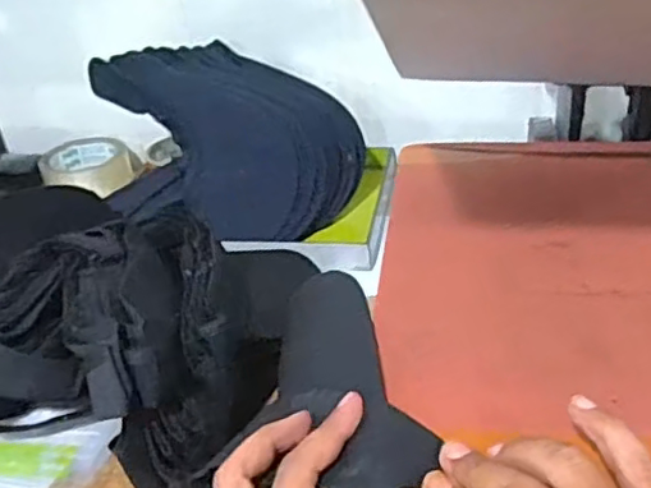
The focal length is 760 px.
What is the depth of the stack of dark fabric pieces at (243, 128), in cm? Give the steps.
Edge pixels: (107, 198), (350, 198)
Physical size ≈ 25.7 cm
Apparent size = 350 − 107 = 243 px
Distance = focal length × physical size ÷ apparent size = 760 × 25.7 ÷ 243 = 80.4 cm
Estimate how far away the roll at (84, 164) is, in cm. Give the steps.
Edge pixels: (43, 155), (137, 176)
Physical size ≈ 11.9 cm
Apparent size = √((137 − 43)² + (176 − 155)²) = 96 px
Distance = focal length × physical size ÷ apparent size = 760 × 11.9 ÷ 96 = 94.2 cm
